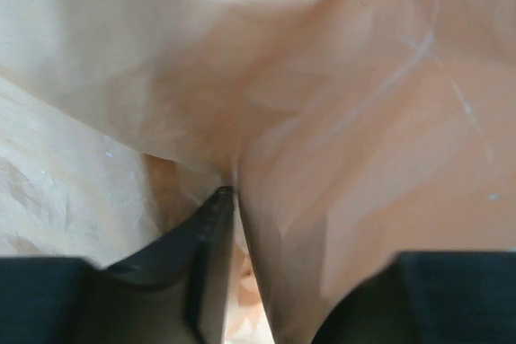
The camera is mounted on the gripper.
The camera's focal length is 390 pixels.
Check whether the paper near (389, 78) sits less than 10 cm away from the jaw tips. (Y/N)

Y

